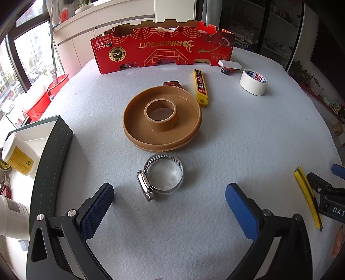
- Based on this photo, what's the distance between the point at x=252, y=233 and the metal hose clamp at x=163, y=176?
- It comes to 8.9 centimeters.
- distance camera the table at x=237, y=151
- That's 13.2 centimeters.
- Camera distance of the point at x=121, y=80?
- The depth is 20.7 centimeters.
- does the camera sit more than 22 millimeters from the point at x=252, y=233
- yep
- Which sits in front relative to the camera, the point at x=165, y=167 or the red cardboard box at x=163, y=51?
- The closer one is the point at x=165, y=167.
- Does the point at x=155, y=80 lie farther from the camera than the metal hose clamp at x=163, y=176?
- yep
